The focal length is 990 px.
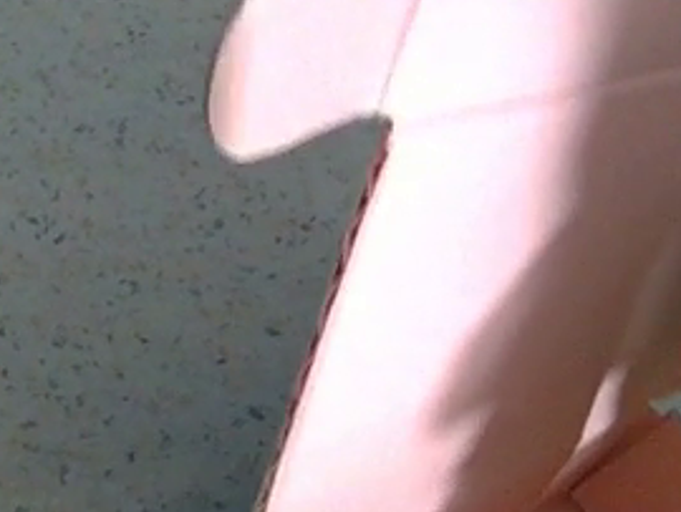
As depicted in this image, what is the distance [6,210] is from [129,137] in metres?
0.048

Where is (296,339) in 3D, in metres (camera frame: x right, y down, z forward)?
(-0.013, 0.023, 0.268)

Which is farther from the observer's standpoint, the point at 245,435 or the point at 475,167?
the point at 245,435

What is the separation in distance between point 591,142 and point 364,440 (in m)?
0.059

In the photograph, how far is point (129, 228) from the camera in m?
0.259

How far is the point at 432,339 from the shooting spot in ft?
0.514

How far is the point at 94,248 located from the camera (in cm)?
25.0

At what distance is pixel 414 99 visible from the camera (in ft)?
0.381

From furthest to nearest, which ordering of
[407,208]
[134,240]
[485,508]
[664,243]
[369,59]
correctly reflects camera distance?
[134,240] → [485,508] → [664,243] → [407,208] → [369,59]

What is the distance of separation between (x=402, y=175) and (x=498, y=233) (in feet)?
0.099

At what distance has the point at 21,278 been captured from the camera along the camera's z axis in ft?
0.766

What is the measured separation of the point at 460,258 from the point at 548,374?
6.4 centimetres

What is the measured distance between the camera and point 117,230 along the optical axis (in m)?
0.257

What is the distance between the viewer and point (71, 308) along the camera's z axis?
0.775 ft

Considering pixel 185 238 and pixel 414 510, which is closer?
pixel 414 510

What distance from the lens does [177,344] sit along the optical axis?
0.247 metres

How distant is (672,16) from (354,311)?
2.33 inches

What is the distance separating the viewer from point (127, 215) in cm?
26.1

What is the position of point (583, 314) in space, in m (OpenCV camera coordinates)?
(0.044, 0.011, 0.189)

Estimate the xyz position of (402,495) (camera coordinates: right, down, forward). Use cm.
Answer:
(1.2, 4.7, 19.4)

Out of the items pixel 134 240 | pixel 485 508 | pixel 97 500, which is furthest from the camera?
pixel 134 240

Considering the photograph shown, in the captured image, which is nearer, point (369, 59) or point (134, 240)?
point (369, 59)

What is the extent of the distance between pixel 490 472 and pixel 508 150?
106 mm
